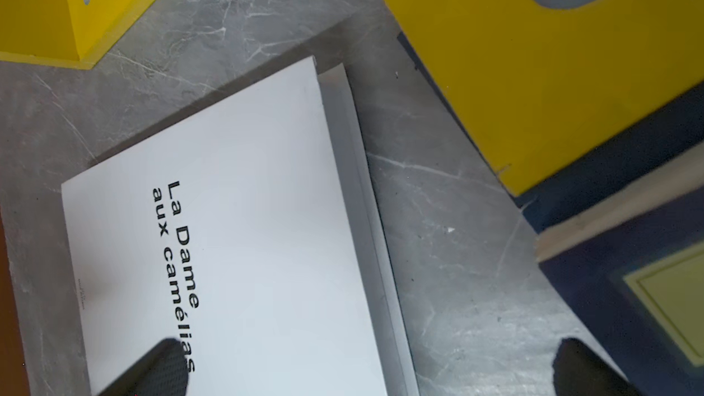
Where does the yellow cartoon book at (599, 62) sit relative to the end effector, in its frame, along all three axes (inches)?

right 2.4 inches, up 2.4 inches and forward 1.3 inches

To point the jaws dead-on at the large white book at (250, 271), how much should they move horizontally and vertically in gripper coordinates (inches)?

left 2.3 inches and down 2.1 inches

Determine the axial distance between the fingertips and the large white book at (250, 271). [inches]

3.3 inches

